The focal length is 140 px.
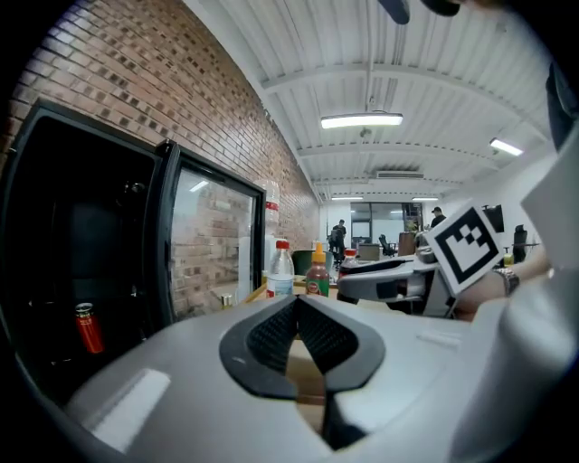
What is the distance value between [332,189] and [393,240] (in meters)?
2.535

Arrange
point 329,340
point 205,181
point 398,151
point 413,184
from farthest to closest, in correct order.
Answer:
point 413,184 → point 398,151 → point 205,181 → point 329,340

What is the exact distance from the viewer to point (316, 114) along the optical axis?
1847 millimetres

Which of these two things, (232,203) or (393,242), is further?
(393,242)

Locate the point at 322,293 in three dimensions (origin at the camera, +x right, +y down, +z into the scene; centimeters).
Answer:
(6.5, 13.8, 27.1)

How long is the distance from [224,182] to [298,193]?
2.405 meters

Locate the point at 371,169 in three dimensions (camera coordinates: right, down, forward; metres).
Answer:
(2.174, -1.613, 3.283)

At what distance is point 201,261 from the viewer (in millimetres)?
337

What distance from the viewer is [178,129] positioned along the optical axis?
530mm

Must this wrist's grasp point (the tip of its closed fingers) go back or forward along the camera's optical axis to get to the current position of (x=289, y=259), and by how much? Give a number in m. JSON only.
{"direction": "forward", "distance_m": 0.204}

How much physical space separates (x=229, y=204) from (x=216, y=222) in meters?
0.075

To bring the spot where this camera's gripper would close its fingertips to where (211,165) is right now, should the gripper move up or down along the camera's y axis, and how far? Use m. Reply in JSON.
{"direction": "up", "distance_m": 0.225}

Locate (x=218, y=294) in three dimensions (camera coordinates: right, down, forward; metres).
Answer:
(-0.235, 0.212, 0.386)

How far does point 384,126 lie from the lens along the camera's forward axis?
1.810m

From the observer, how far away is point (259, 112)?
49.03 inches

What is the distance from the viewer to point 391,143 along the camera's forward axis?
2.188 meters

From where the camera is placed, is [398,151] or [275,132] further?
[398,151]

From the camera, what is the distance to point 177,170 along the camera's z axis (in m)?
0.250

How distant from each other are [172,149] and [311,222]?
3831 millimetres

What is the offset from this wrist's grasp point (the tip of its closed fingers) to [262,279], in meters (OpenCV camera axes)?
(-0.115, 0.138, 0.377)

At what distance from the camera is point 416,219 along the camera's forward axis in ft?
11.696

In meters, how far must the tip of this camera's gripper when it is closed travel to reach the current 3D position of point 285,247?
0.200

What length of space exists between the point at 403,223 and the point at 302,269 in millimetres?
3750

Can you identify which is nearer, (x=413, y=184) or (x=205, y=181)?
(x=205, y=181)

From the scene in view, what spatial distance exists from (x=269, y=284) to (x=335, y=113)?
2592 millimetres

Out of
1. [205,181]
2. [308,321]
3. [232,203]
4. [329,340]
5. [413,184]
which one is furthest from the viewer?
[413,184]

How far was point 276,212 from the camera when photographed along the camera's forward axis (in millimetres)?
1074
